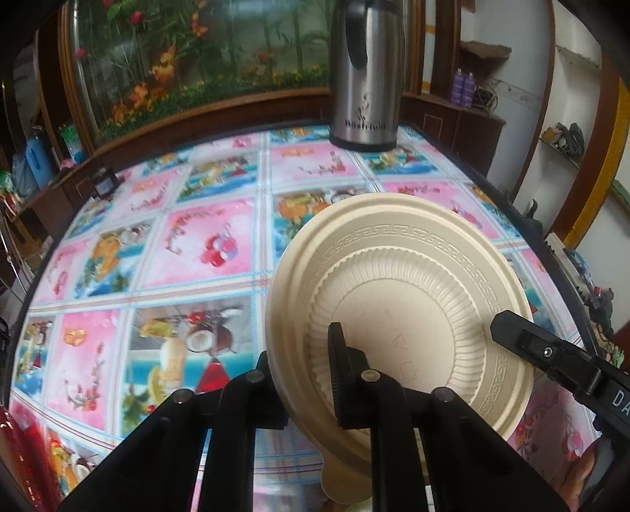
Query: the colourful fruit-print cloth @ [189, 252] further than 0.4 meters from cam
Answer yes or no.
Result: No
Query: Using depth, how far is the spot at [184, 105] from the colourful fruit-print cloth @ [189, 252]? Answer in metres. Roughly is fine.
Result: 1.09 meters
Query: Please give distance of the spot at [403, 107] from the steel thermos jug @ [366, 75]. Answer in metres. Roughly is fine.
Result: 1.03 meters
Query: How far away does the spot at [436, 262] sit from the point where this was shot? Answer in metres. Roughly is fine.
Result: 0.14 meters
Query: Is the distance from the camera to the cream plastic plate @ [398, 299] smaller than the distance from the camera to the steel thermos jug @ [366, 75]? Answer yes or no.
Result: Yes
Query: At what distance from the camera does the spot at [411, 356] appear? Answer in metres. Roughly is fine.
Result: 0.13 meters
